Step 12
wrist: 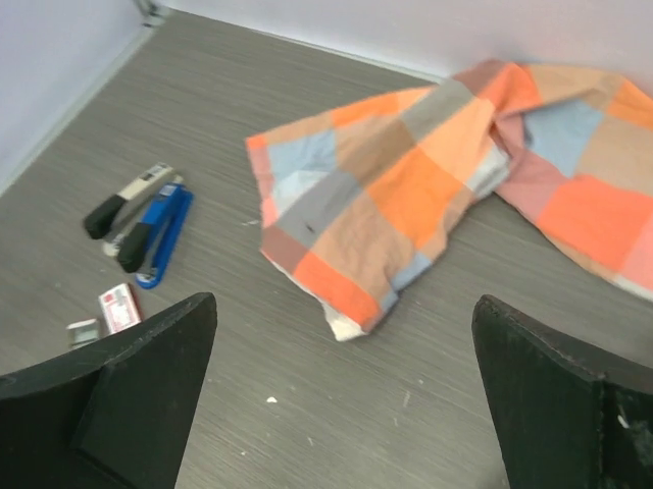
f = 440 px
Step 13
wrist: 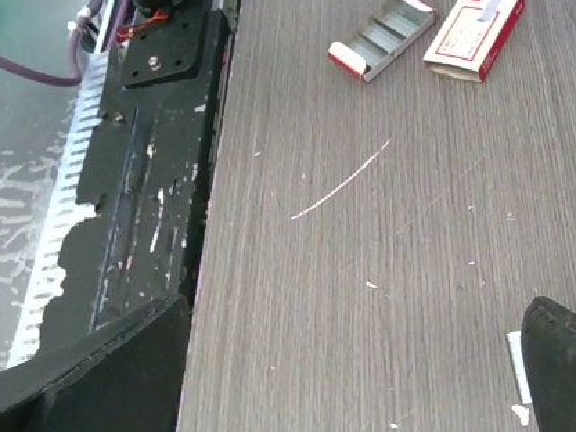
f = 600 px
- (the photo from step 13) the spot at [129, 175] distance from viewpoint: 46cm
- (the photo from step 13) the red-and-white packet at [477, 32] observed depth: 37cm
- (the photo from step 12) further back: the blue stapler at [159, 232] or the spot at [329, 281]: the blue stapler at [159, 232]
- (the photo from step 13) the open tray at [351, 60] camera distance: 41cm
